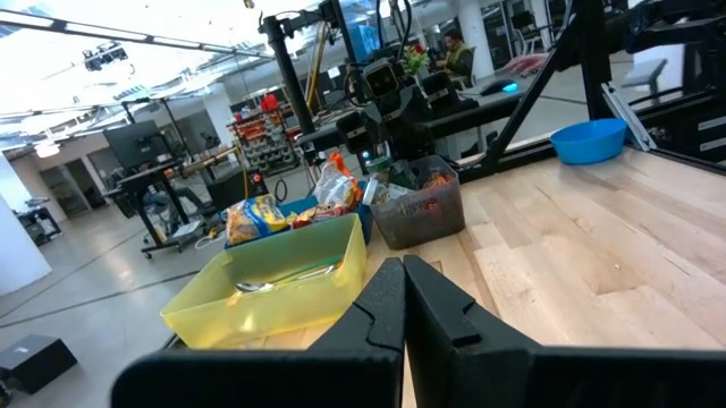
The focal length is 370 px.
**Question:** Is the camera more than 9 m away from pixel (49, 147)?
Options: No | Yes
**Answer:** No

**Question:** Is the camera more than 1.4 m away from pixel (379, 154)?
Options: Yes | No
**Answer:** No

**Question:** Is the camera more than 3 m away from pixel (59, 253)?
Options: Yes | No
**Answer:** Yes

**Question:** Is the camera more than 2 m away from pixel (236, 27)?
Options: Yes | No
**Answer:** Yes

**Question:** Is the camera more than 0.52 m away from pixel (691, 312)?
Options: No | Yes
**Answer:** No

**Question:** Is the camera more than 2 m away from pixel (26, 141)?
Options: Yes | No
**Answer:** Yes

